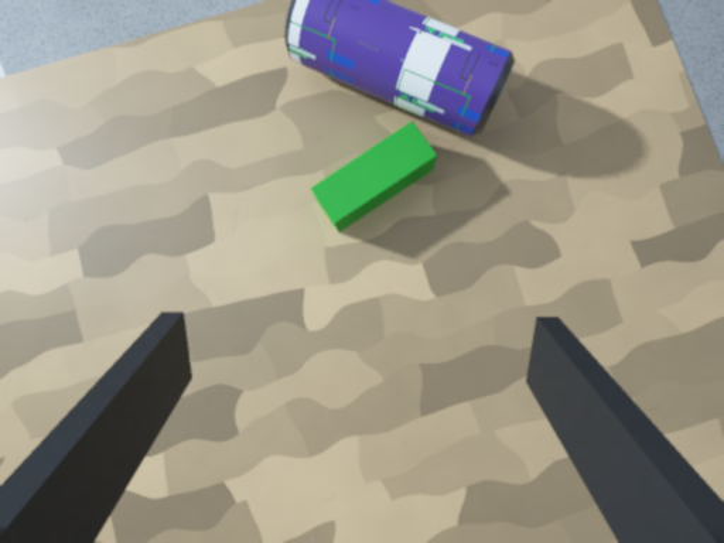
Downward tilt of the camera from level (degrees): 83
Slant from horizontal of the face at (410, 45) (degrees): 12
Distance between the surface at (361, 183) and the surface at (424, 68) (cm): 7.4
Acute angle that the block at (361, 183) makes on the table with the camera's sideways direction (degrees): 34
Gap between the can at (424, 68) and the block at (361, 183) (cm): 0.8
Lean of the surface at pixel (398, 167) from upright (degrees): 90
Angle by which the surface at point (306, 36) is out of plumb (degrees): 41
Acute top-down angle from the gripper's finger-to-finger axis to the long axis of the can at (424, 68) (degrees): 25
